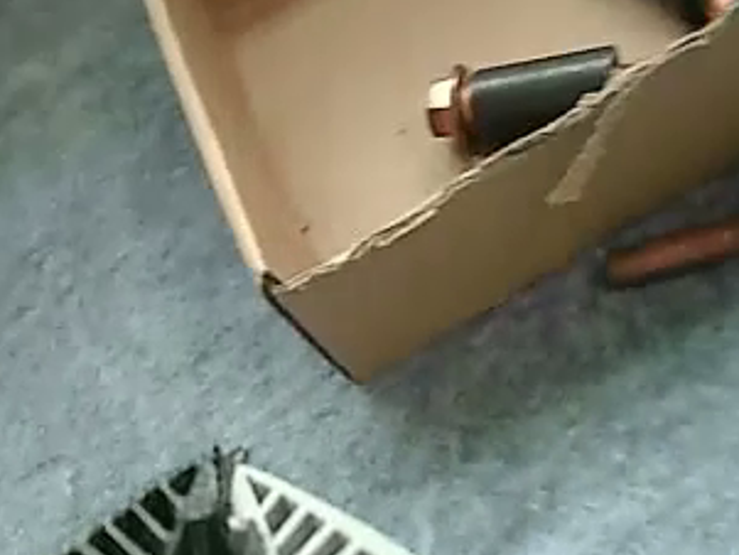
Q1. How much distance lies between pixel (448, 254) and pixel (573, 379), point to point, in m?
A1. 0.039 meters.

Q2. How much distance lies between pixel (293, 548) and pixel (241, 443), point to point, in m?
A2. 0.164 meters.

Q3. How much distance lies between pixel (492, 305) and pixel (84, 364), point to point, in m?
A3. 0.120 meters.

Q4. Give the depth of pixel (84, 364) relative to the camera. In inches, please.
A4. 12.1 inches.

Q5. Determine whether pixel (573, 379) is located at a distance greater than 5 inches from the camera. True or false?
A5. True.

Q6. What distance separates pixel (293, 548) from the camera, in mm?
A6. 110 millimeters.

